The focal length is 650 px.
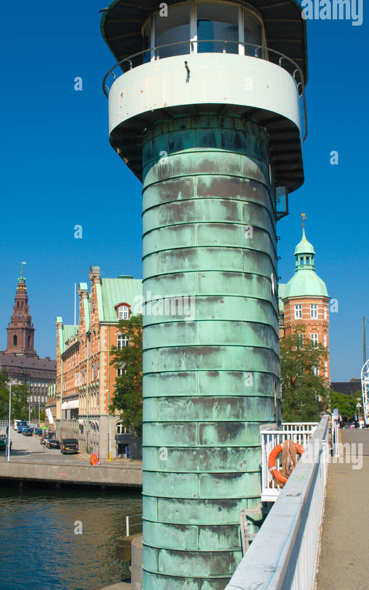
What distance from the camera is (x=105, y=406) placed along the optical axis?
66155 millimetres

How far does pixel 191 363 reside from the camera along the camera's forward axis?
12221 mm

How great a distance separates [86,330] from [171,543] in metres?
66.5

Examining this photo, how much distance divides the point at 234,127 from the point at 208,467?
6.59 metres

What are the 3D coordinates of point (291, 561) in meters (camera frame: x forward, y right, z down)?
(4.35, 0.73, 1.82)

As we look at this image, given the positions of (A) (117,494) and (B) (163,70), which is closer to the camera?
(B) (163,70)

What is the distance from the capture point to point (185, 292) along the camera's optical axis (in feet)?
40.7

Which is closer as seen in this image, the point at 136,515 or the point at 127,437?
the point at 136,515

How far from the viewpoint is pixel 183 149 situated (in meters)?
12.8

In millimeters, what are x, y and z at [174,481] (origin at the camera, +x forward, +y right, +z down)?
(12149, -182, 3549)

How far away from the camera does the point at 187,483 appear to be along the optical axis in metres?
12.0

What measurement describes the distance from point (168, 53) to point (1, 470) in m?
48.9

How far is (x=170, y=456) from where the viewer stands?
12.3 meters

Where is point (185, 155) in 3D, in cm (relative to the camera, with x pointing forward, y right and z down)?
(1278, 1, -270)

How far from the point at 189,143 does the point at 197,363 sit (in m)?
4.27

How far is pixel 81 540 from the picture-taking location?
35.1 metres

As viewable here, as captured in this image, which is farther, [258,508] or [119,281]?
[119,281]

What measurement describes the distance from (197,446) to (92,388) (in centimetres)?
6101

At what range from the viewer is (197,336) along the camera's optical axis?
12.3 meters

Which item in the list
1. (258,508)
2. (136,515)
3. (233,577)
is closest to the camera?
(233,577)

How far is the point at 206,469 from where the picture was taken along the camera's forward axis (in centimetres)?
1200

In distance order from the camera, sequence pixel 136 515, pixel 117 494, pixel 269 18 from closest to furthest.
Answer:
pixel 269 18
pixel 136 515
pixel 117 494

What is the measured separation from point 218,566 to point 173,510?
1312 mm
